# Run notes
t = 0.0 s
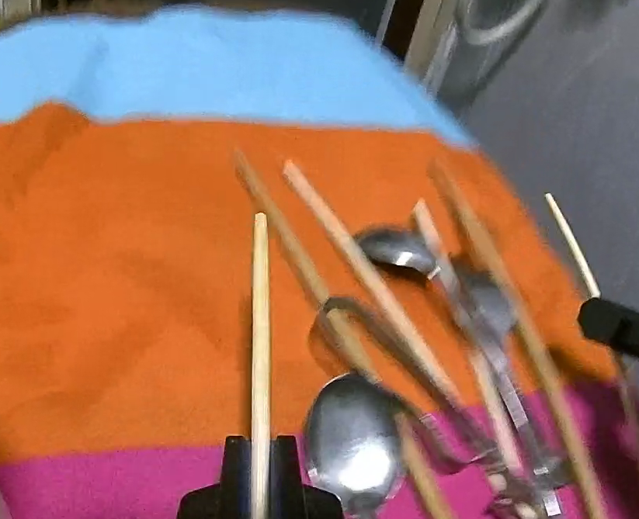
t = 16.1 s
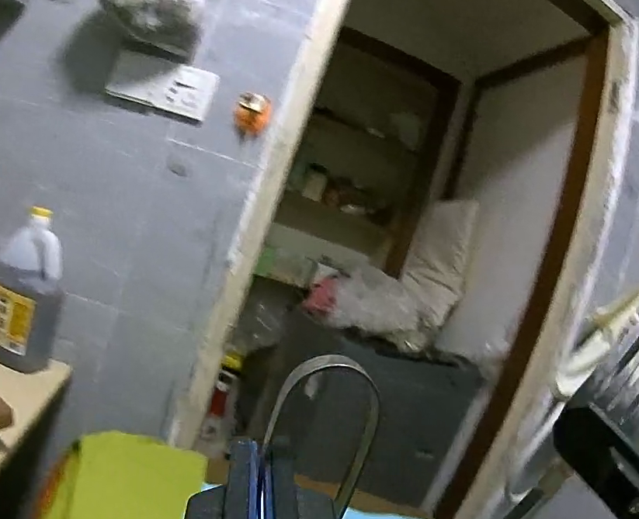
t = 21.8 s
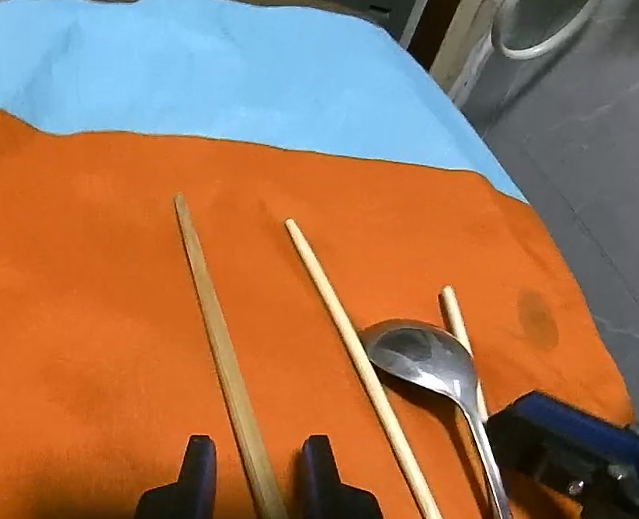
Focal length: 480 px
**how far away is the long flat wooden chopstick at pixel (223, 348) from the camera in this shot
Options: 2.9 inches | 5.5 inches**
5.5 inches

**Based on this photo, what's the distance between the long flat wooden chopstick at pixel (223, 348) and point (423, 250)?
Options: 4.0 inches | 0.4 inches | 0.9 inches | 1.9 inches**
4.0 inches

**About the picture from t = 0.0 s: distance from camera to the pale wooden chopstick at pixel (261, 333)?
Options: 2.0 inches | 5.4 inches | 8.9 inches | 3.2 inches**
5.4 inches

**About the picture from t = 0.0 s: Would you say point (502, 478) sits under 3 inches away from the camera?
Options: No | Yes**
No

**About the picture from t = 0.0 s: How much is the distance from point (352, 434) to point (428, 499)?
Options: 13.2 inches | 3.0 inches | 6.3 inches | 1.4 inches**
1.4 inches

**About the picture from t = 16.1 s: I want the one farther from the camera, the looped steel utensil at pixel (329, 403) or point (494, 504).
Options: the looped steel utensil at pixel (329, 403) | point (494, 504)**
the looped steel utensil at pixel (329, 403)

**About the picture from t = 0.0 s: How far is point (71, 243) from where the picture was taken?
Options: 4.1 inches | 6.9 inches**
6.9 inches

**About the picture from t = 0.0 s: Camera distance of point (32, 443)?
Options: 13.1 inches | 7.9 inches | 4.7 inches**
4.7 inches

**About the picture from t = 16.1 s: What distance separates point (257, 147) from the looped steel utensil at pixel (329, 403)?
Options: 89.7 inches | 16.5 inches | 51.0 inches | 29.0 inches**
29.0 inches

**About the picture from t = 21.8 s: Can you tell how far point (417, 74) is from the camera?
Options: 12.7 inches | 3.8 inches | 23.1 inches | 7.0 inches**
12.7 inches

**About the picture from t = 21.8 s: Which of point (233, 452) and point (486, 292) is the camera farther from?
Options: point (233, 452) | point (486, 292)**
point (486, 292)

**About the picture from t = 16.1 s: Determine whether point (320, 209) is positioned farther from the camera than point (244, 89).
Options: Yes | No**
Yes

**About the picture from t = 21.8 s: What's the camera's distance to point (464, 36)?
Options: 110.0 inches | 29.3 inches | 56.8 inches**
29.3 inches

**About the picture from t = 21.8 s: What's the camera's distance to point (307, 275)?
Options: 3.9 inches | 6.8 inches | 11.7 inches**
6.8 inches

